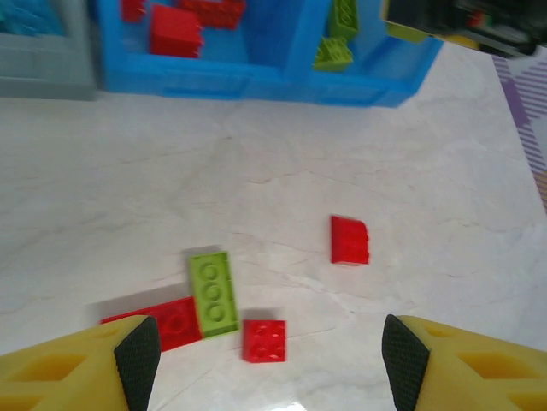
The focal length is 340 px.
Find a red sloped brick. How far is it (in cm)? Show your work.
Pixel: (349, 240)
Endpoints: (349, 217), (349, 264)
Size in pixels = 264 − 217 = 47 px
True size ≈ 4.6 cm
Depth = focal length × true size / size in pixels = 340 × 4.6 / 47 = 33.3 cm
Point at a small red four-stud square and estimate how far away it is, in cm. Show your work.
Pixel: (263, 340)
Endpoints: (242, 341), (286, 341)
Size in pixels = 286 − 242 = 44 px
True size ≈ 3.5 cm
Depth = focal length × true size / size in pixels = 340 × 3.5 / 44 = 27.0 cm
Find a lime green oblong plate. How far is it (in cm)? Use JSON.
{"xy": [213, 291], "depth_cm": 26.5}
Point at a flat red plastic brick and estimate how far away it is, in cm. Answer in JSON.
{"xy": [167, 321], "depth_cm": 23.6}
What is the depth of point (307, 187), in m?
0.338
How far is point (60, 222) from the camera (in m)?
0.245
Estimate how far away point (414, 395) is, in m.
0.075
